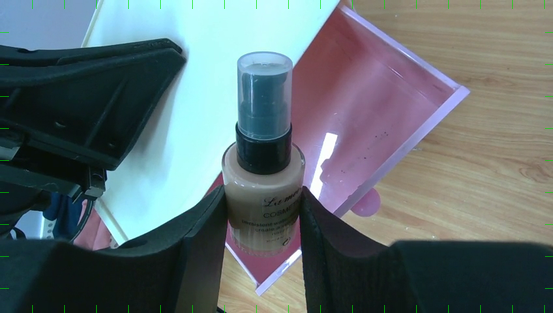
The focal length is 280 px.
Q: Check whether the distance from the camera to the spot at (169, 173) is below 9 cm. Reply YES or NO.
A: NO
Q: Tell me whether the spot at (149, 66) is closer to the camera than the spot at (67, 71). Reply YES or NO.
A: NO
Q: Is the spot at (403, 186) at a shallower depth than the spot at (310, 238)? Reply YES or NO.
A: NO
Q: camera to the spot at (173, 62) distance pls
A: 17.6 cm
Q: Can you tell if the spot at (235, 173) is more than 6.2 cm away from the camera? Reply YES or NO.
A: YES
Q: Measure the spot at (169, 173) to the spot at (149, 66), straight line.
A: 7.1 cm
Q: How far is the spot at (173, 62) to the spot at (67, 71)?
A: 5.6 cm
